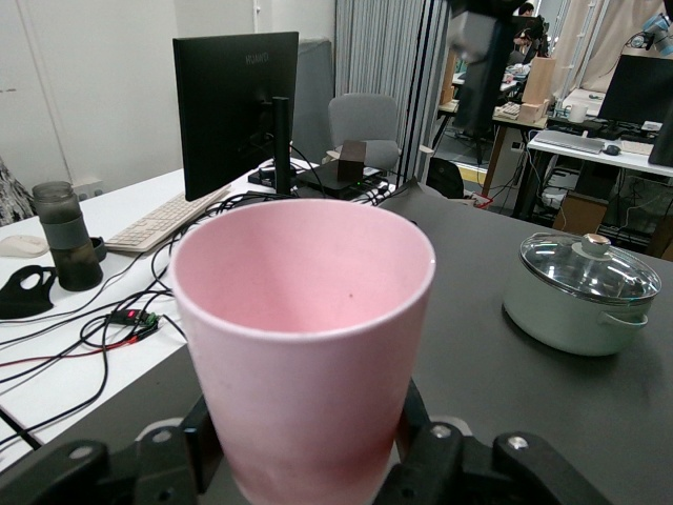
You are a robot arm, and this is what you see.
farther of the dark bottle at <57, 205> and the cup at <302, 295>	The dark bottle.
